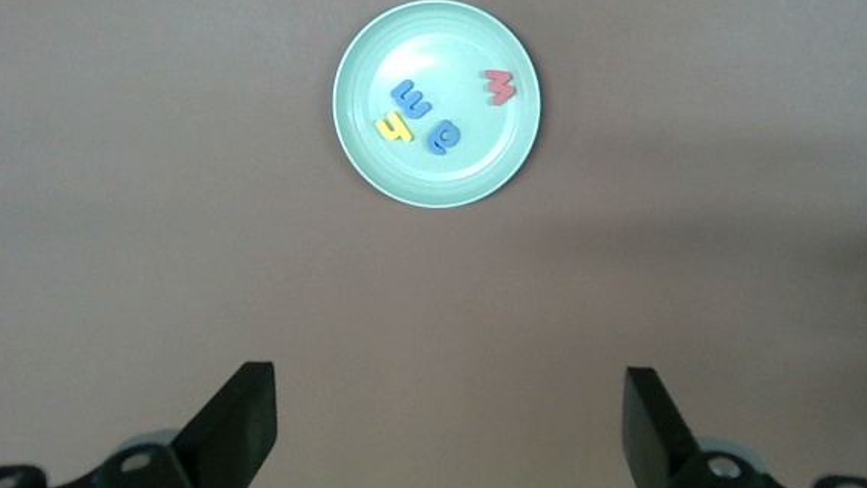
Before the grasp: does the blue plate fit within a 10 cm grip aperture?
no
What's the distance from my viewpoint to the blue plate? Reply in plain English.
Around 58.5 cm.
